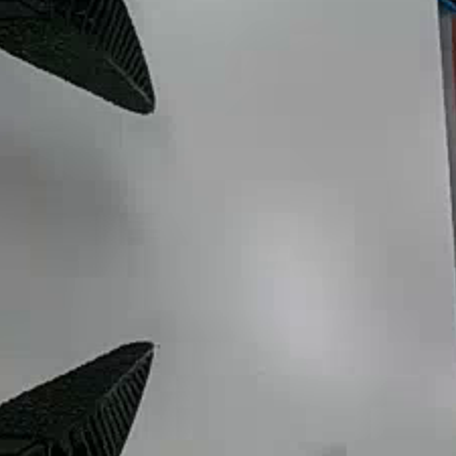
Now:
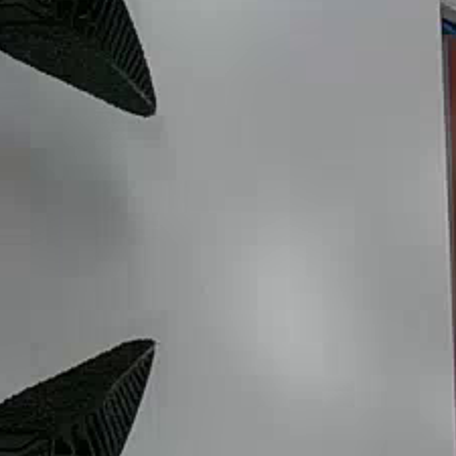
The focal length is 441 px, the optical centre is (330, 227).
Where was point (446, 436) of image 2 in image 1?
[454, 412]
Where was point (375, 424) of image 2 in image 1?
[378, 398]
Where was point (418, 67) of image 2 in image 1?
[412, 20]
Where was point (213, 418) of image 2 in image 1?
[201, 386]
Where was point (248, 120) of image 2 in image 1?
[225, 67]
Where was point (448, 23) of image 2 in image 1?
[452, 0]
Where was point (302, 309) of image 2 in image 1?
[294, 273]
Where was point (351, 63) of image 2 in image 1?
[338, 11]
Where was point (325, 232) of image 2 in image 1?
[316, 192]
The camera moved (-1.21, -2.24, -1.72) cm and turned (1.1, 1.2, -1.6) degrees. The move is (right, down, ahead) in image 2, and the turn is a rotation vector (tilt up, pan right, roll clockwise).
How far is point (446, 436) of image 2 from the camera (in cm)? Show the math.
Same point in image 1: (454, 412)
Lens distortion: small
With the camera's turn undone = (454, 412) rotated by (-1.1, -1.2, 1.6) degrees = (440, 424)
Disparity in y = 424 - 436 = -12 px
Pixels from centre = 424 - 227 = 197 px
Depth = (focal length * move down - pixels from centre * move ahead) / disparity = (441 * (-2.24) - 197 * (-1.72)) / (-12) = (-987.84 - (-338.84)) / (-12) = -649 / (-12) = 54.1 cm
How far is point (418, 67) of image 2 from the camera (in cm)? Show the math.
Same point in image 1: (412, 20)
Lens distortion: small
With the camera's turn undone = (412, 20) rotated by (-1.1, -1.2, 1.6) degrees = (407, 33)
Disparity in y = 33 - 67 = -34 px
Pixels from centre = 33 - 227 = -194 px
Depth = (focal length * move down - pixels from centre * move ahead) / disparity = (441 * (-2.24) - (-194) * (-1.72)) / (-34) = (-987.84 - 333.68) / (-34) = -1321.52 / (-34) = 38.9 cm
